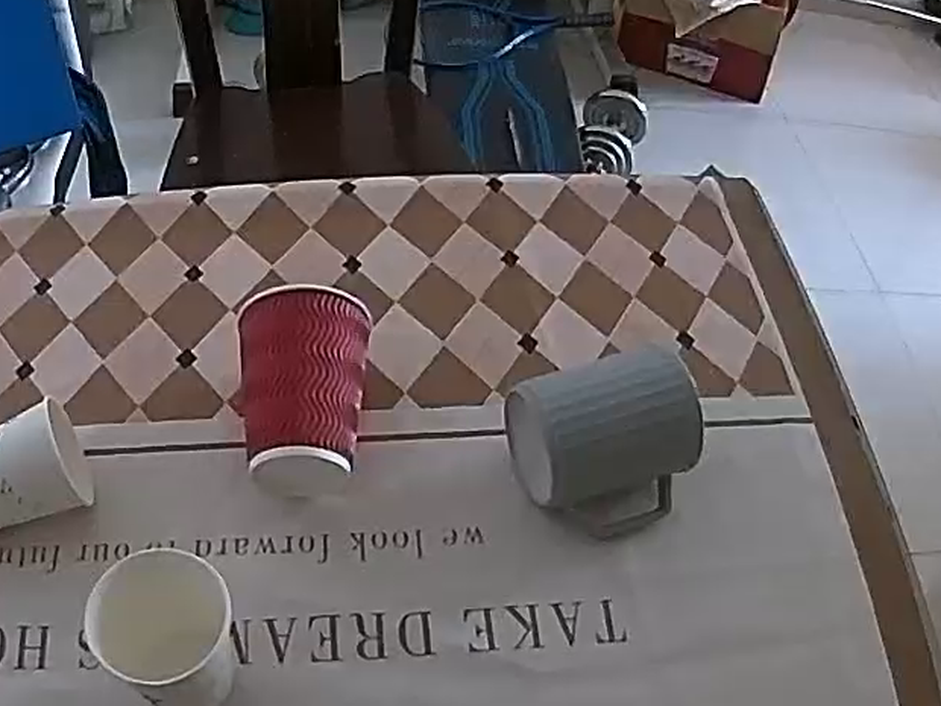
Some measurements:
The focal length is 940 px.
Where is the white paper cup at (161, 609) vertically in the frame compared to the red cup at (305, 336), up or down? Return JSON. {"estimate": "down"}
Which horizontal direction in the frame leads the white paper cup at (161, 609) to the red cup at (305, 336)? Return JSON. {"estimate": "right"}
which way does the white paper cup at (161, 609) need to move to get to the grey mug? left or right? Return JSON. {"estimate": "right"}
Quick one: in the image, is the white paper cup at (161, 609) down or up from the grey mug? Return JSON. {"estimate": "down"}
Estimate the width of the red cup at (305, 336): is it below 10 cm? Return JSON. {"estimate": true}
